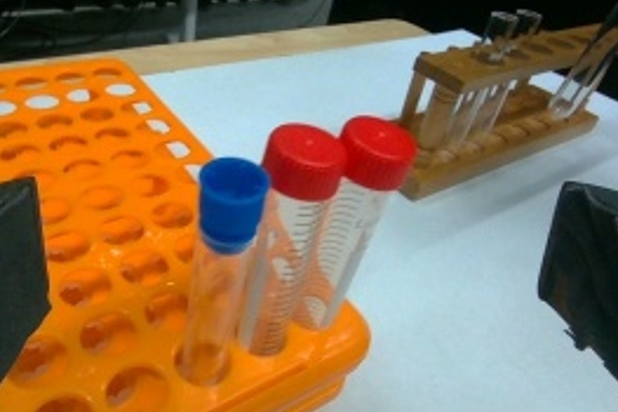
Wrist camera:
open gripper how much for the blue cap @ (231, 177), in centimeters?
1.4 cm

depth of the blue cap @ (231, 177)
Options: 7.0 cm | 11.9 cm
11.9 cm

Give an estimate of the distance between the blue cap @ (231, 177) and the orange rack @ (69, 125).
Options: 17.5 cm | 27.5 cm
17.5 cm

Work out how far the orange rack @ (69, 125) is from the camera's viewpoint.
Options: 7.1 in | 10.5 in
10.5 in

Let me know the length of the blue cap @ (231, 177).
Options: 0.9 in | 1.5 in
0.9 in

